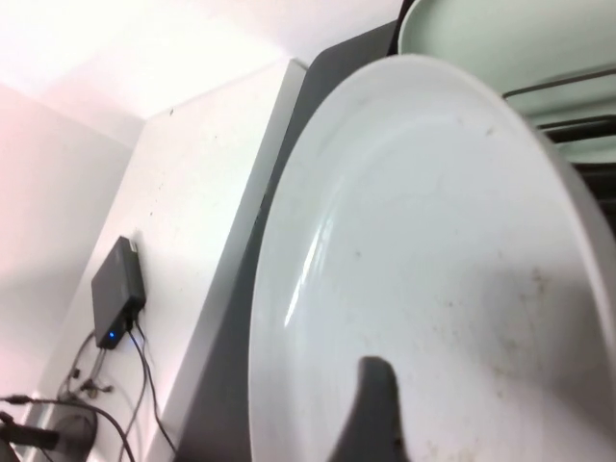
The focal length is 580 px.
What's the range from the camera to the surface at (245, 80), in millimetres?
about 899 millimetres
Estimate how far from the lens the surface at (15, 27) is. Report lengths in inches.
about 38.3 inches
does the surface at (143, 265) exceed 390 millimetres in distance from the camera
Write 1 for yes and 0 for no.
1
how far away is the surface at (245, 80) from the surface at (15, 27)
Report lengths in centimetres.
about 40.9 centimetres
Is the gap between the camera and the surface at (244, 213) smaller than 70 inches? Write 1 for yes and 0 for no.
1
